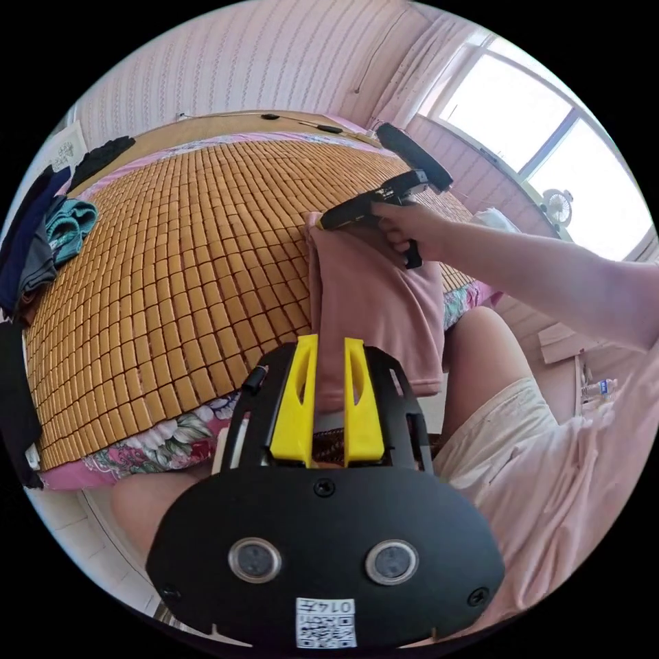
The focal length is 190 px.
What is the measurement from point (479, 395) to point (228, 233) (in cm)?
57.9

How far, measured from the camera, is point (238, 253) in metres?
0.302

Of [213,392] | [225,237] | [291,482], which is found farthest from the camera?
[225,237]

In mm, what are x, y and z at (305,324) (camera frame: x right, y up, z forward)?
(-40, 18, 294)

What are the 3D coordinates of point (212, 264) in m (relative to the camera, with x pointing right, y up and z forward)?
(-0.205, 0.123, 0.282)

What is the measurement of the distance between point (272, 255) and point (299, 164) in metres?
0.479

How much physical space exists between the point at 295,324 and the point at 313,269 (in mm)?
100

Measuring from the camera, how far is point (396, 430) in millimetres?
68

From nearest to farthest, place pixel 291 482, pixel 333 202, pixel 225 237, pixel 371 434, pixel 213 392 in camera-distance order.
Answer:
pixel 291 482
pixel 371 434
pixel 213 392
pixel 225 237
pixel 333 202

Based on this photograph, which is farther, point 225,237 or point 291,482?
point 225,237

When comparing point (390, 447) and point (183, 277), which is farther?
point (183, 277)

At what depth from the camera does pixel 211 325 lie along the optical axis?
0.819ft

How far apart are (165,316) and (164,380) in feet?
0.323

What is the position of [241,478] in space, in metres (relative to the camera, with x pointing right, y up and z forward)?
(-0.027, -0.043, 0.046)

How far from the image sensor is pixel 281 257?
32.7 cm

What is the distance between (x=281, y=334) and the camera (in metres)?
0.277

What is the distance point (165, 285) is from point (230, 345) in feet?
0.543

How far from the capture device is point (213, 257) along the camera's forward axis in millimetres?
284

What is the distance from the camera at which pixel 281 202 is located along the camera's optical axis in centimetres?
39.4

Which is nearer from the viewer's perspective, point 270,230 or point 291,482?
point 291,482

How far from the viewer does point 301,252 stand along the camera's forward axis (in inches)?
13.65

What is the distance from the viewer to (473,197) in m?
1.154

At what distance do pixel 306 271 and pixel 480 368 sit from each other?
40.4 cm
